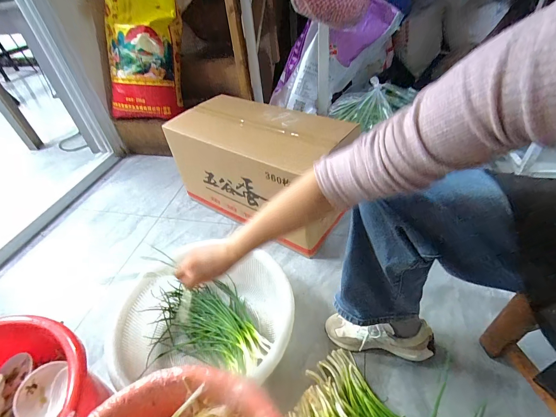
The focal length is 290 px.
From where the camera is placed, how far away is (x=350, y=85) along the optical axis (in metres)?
1.191

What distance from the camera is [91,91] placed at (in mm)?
1271

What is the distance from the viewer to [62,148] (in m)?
1.703

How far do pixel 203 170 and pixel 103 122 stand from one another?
0.739 metres

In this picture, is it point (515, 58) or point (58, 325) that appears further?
point (58, 325)

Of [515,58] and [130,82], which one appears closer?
[515,58]

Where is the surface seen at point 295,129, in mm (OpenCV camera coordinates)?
(55, -243, 885)

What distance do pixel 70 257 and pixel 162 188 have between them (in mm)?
425

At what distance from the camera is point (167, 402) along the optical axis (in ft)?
1.397

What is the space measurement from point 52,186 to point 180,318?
1.329 meters

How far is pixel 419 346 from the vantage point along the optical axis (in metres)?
0.643

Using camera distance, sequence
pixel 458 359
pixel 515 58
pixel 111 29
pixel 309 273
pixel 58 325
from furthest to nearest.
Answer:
1. pixel 111 29
2. pixel 309 273
3. pixel 458 359
4. pixel 58 325
5. pixel 515 58

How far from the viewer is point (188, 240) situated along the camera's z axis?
1.030 metres

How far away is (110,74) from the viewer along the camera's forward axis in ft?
4.095

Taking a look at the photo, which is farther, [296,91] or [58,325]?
[296,91]

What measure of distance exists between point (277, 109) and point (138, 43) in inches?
28.43

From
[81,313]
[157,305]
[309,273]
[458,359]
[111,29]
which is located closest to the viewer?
[458,359]

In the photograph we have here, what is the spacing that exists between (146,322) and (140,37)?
113.1cm

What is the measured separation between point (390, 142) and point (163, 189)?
1.148 m

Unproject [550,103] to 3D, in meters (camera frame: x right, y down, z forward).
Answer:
(0.181, -0.070, 0.191)

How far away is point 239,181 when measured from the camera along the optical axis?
889 millimetres

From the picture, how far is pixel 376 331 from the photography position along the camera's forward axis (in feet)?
2.090

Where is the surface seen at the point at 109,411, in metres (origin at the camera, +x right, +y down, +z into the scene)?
(-0.229, 0.276, 0.390)
